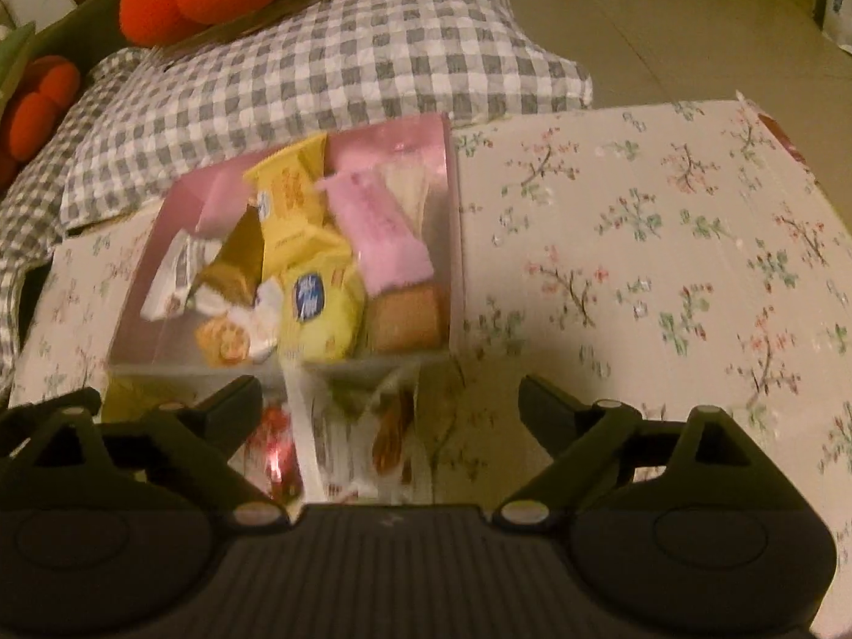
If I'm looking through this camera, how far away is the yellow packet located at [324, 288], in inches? 10.8in
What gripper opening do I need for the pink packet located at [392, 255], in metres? 0.036m
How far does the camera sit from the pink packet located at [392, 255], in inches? 10.0in
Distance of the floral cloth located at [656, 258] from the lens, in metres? 0.258m
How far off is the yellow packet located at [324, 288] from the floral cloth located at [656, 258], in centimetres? 21.4cm
